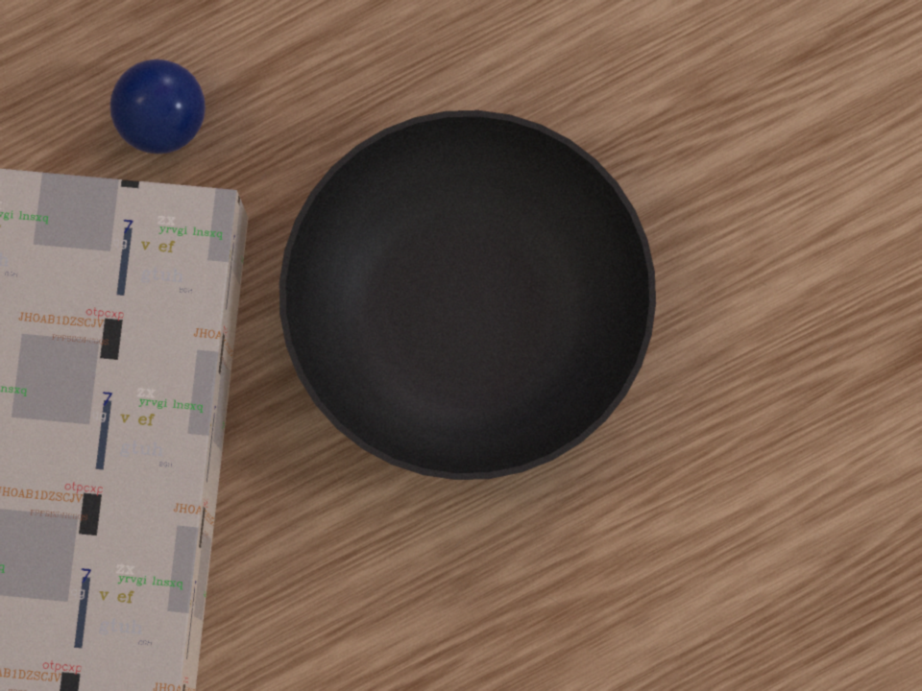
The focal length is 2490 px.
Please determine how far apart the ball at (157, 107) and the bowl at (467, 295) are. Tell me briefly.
Roughly 16.7 cm in a straight line.

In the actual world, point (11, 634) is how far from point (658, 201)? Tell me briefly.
35.9 cm or so.

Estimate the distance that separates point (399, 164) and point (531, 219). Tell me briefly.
Roughly 6.7 cm.

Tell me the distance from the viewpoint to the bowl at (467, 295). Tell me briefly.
Estimated at 115.9 cm.

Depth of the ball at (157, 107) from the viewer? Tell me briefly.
Depth: 113.5 cm.

